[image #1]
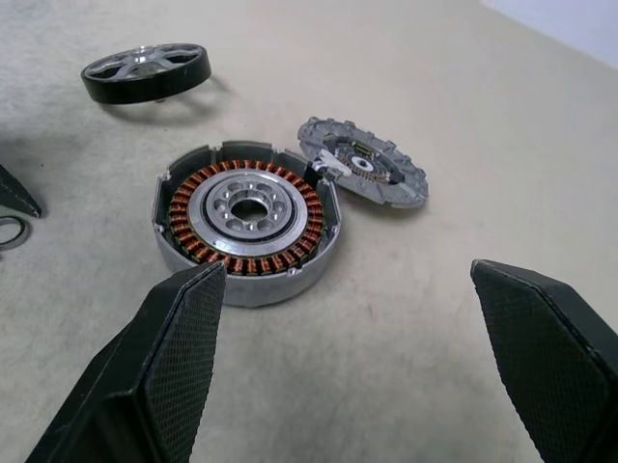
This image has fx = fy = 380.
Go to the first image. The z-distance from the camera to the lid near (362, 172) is 22.7 centimetres.
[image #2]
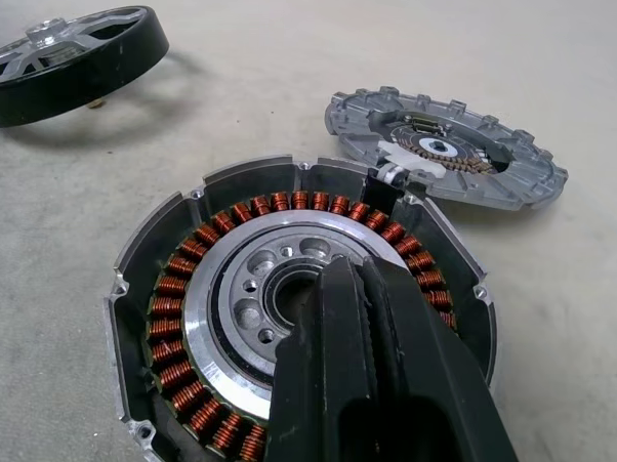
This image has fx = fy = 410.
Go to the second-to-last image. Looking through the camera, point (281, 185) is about 19.7 centimetres away.
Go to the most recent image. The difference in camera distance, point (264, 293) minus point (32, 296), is -2.0 centimetres.
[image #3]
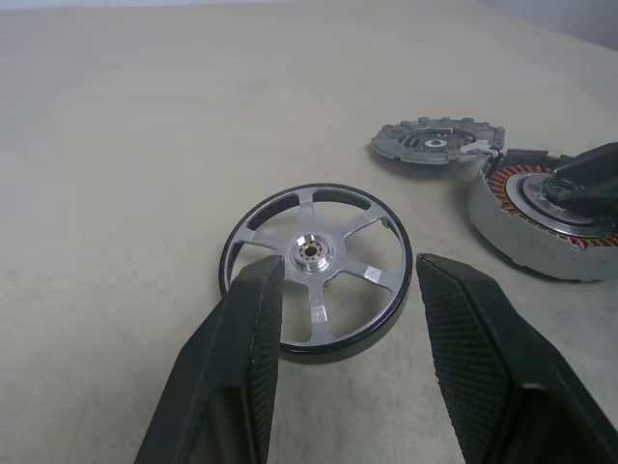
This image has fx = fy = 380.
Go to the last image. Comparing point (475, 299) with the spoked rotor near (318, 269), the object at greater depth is the spoked rotor near (318, 269).
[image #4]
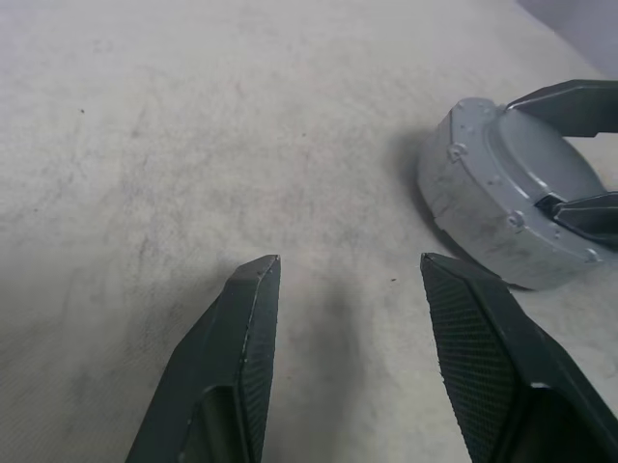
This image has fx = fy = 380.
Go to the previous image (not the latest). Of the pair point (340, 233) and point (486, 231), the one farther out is point (486, 231).
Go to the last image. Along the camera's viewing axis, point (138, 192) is 11.5 centimetres out.
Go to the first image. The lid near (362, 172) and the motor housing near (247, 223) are 8.5 centimetres apart.
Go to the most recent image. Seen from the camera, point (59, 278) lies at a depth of 9.2 centimetres.
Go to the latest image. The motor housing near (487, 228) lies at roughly 14.0 centimetres from the camera.
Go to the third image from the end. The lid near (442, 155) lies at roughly 15.3 centimetres from the camera.
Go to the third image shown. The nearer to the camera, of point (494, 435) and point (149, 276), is point (494, 435).
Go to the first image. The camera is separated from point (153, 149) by 23.4 centimetres.
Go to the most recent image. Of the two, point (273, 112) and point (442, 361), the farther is point (273, 112).
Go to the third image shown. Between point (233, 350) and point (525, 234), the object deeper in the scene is point (525, 234).
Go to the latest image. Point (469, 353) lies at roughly 7.4 centimetres from the camera.
